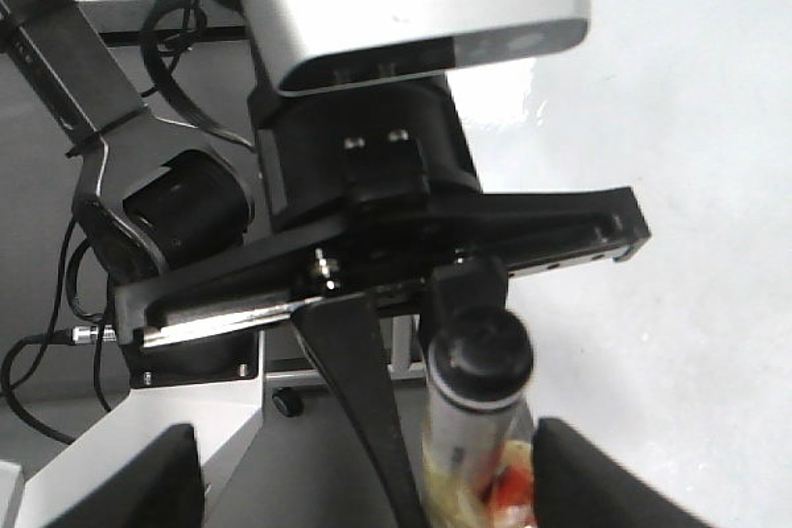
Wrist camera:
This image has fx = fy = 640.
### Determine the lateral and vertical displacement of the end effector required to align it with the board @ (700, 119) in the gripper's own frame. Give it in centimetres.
Right 18.4 centimetres; up 3.2 centimetres.

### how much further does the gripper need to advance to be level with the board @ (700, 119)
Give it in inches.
10.6 inches.

